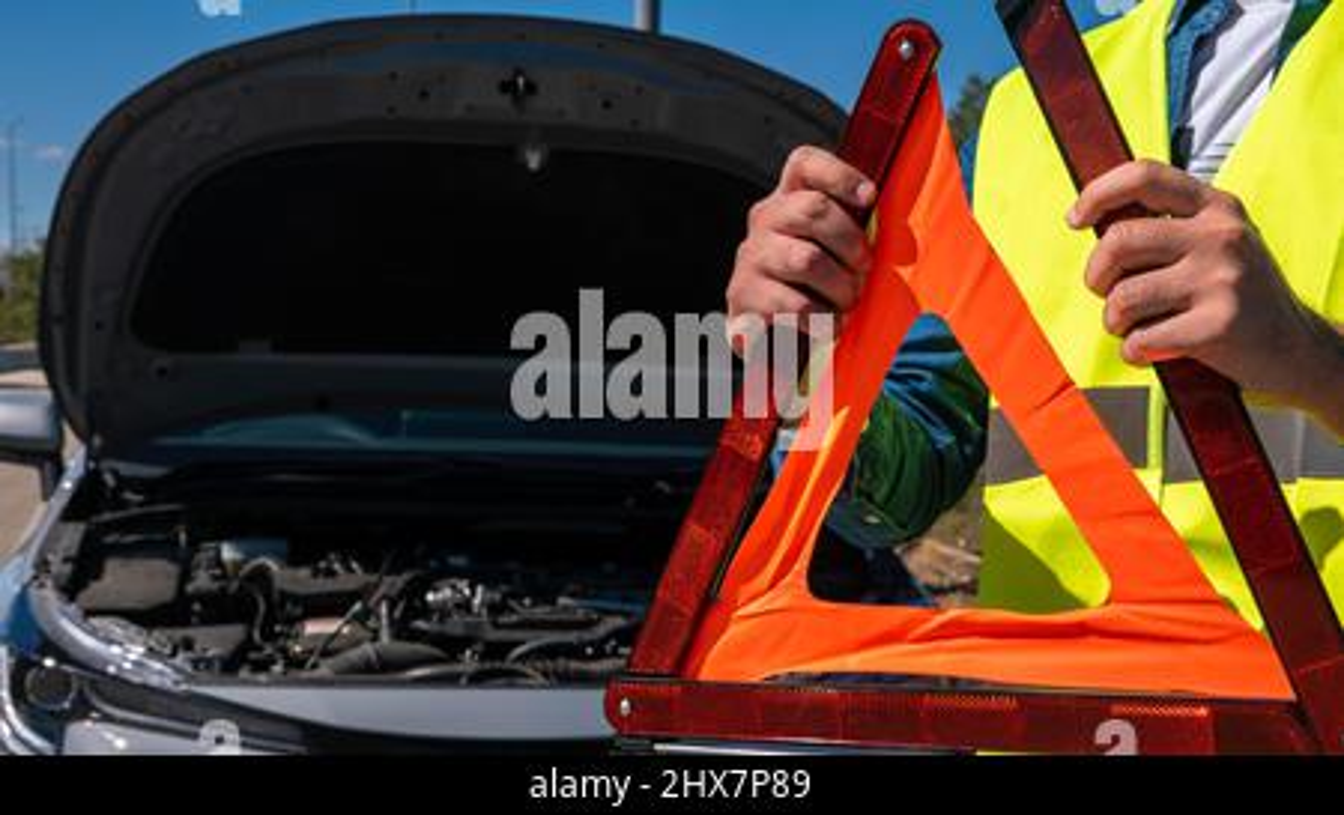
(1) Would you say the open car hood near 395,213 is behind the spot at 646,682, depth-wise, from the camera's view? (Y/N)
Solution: Y
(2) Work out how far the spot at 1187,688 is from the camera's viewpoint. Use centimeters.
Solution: 196.8 centimeters
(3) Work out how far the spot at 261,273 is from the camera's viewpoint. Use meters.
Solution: 3.903 meters
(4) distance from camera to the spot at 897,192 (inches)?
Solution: 79.6 inches
